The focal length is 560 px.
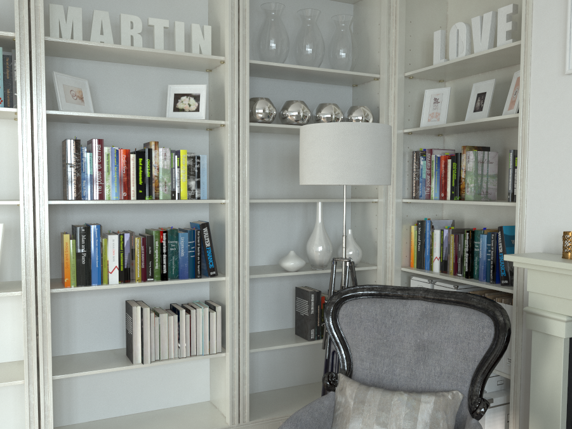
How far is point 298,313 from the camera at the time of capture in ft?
10.9

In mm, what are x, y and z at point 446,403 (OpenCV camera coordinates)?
(614, 722, 2137)

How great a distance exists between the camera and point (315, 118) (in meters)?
3.23

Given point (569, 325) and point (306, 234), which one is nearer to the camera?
point (569, 325)

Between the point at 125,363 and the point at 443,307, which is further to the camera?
the point at 125,363

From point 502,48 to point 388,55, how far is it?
2.61ft

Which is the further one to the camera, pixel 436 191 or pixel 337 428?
pixel 436 191

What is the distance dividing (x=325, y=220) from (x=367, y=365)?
4.49 feet

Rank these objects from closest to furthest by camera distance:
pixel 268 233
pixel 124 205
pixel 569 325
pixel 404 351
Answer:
1. pixel 569 325
2. pixel 404 351
3. pixel 124 205
4. pixel 268 233

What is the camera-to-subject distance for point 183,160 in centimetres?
288

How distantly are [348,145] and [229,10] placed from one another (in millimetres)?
1017

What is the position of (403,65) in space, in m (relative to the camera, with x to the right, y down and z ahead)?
(0.68, -0.87, 3.29)

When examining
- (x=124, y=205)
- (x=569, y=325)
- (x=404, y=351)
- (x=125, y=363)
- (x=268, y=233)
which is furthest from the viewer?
(x=268, y=233)

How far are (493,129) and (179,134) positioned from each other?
1.74 meters

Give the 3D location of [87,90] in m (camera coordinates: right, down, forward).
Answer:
(-0.98, -0.61, 2.79)

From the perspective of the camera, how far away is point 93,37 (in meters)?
2.73

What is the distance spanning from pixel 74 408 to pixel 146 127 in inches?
61.0

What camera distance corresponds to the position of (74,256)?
266cm

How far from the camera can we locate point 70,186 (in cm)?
264

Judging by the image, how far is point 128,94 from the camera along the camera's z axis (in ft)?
9.93

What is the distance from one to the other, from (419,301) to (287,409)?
1.20 metres

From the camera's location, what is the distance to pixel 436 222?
10.6ft

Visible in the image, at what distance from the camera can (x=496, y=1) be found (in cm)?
311
